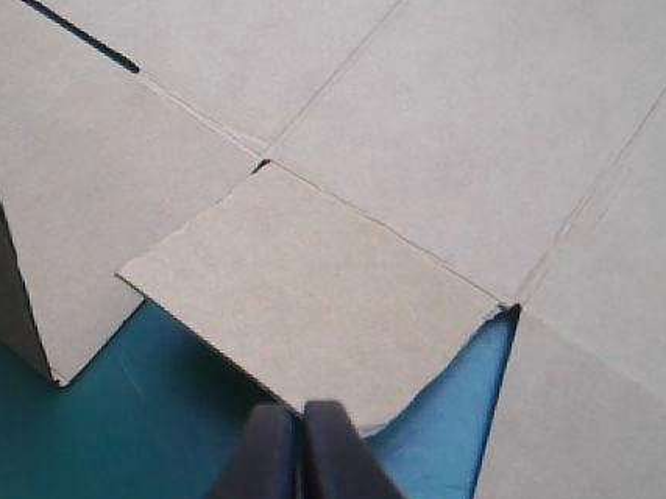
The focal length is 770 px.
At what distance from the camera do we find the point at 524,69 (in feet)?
0.858

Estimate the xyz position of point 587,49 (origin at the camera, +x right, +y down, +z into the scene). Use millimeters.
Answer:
(85, -67, 266)

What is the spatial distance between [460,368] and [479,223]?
0.046m

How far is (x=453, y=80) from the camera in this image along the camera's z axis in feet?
0.847

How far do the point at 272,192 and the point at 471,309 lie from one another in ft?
0.220

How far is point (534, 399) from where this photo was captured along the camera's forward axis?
216mm

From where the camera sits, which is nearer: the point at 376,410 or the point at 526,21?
the point at 376,410

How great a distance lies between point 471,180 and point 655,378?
3.03 inches

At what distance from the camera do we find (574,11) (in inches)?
10.73

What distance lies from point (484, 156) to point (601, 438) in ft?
0.297

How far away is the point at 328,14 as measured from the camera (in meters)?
0.266

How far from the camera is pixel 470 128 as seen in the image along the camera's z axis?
25.1cm

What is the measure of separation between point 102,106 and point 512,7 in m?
0.143

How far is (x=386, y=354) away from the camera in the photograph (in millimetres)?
205

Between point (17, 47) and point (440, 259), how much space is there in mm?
155

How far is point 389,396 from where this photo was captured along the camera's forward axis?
0.198 m

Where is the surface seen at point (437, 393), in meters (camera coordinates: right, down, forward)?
(0.029, 0.040, 0.215)

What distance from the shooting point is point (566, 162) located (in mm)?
247

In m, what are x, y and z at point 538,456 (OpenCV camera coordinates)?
(0.055, 0.055, 0.209)
